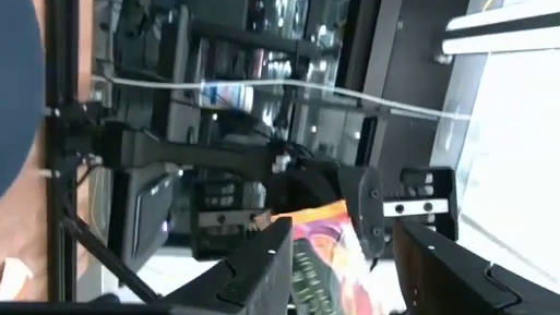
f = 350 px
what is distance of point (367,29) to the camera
3.540 meters
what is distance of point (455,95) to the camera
3.731 meters
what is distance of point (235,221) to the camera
0.246 meters
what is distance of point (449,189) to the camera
0.238 meters
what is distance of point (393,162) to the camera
3.701 meters
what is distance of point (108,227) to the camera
0.894 meters
